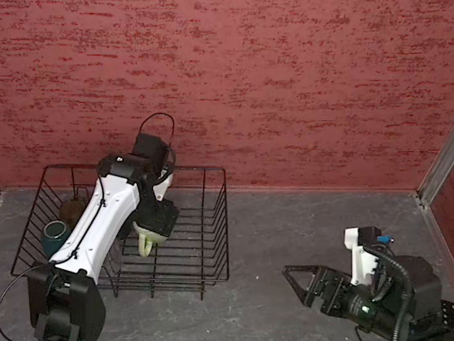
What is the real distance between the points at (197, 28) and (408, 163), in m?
0.676
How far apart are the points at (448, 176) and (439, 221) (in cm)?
13.0
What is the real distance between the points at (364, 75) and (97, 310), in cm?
77.3
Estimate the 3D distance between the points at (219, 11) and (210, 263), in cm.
53.5
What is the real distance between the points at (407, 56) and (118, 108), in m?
0.647
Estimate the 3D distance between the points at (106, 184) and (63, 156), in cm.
52.9
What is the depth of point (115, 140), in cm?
114.3
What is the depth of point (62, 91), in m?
1.037
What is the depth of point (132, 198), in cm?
71.8
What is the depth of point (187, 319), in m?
1.000
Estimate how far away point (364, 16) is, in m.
0.906
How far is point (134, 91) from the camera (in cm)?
103.2
